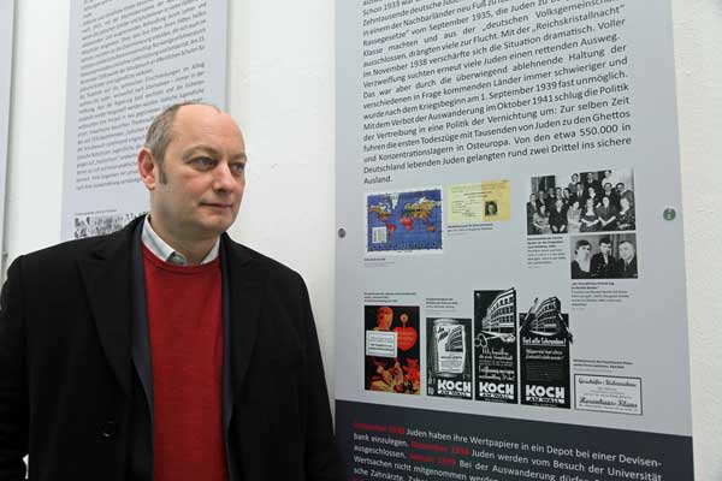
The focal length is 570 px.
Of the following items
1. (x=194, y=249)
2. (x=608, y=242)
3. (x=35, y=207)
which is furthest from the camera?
(x=35, y=207)

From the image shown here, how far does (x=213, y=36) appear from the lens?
1.56 metres

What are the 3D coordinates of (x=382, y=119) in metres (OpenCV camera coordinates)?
(0.05, -0.27, 1.29)

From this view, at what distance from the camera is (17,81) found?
2.14 meters

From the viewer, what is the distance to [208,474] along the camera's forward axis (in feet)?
3.71

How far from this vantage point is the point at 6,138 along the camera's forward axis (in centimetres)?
212

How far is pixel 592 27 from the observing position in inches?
41.0

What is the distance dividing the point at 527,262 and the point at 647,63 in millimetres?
407

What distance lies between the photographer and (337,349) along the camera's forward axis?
51.9 inches

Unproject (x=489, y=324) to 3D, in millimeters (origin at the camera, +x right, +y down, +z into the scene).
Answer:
(253, 165, 1117)

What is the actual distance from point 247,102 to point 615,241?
99 centimetres

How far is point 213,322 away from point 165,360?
12 cm

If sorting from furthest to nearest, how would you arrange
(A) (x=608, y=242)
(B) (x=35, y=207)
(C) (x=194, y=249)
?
(B) (x=35, y=207) → (C) (x=194, y=249) → (A) (x=608, y=242)

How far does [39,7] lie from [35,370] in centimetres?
158

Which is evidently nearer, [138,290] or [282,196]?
[138,290]

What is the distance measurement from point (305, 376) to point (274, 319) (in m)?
0.14

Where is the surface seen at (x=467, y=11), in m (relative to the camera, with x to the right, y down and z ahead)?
(0.22, -0.48, 1.18)

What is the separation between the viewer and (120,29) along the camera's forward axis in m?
1.79

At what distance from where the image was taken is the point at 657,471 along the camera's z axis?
95cm

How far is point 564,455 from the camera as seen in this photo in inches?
40.5

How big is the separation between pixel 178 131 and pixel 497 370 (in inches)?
31.5

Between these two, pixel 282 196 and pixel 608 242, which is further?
pixel 282 196

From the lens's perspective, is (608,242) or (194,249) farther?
(194,249)
